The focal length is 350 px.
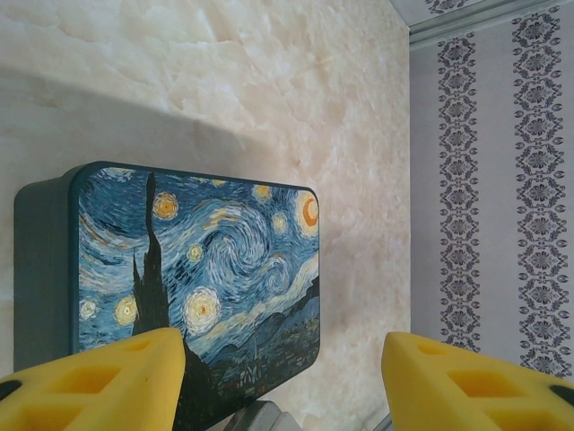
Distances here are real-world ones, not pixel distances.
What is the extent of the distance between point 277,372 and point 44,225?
155 mm

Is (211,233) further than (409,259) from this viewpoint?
No

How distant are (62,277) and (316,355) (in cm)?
18.4

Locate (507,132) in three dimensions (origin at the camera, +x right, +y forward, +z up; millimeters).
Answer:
(426, 658, 162)

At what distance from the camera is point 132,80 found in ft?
0.75

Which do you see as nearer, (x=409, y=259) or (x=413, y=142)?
(x=409, y=259)

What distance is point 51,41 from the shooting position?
0.630ft

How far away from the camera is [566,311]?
58.7 centimetres

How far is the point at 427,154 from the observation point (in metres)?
0.74

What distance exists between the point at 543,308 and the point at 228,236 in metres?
0.65

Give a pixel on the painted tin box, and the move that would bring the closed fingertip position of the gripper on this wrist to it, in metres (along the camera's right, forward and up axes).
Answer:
(197, 269), offset (-0.042, 0.081, 0.009)

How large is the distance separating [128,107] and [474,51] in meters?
0.73

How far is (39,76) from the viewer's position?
187 mm

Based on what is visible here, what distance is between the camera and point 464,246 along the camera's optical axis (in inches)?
27.07

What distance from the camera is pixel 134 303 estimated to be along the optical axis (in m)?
0.15

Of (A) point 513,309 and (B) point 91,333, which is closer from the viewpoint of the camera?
(B) point 91,333

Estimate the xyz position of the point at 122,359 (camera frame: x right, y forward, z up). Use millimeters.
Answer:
(-33, 72, -29)

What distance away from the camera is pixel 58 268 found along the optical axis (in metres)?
0.14
